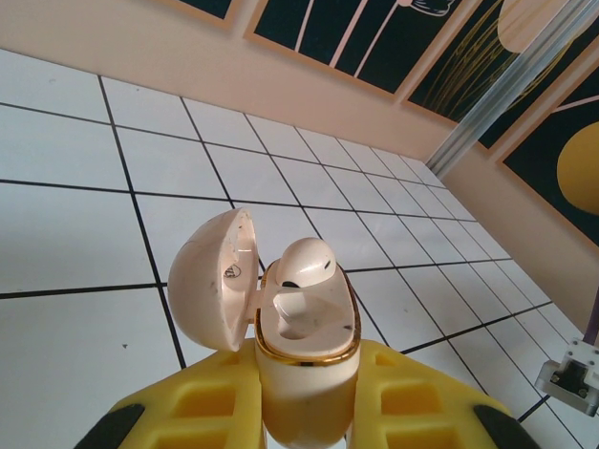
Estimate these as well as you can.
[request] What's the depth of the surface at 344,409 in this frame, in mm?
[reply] 74 mm
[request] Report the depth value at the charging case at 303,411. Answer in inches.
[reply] 2.8 in
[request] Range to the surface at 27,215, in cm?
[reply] 26.1 cm
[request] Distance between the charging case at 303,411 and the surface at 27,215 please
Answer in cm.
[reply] 27.3 cm
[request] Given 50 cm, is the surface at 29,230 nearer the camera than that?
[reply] Yes
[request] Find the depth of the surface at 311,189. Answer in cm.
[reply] 50.9 cm
